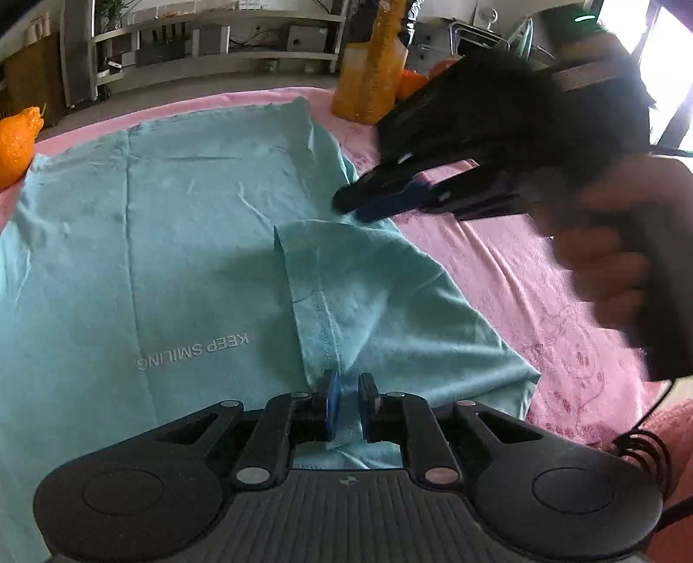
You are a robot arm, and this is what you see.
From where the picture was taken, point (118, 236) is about 19.1 centimeters away.
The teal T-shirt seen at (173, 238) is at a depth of 20.0 centimeters.
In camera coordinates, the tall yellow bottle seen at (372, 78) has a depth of 33.7 centimeters.
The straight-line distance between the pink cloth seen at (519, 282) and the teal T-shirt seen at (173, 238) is 27.6 centimeters.
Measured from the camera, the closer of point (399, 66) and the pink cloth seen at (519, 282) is the pink cloth seen at (519, 282).
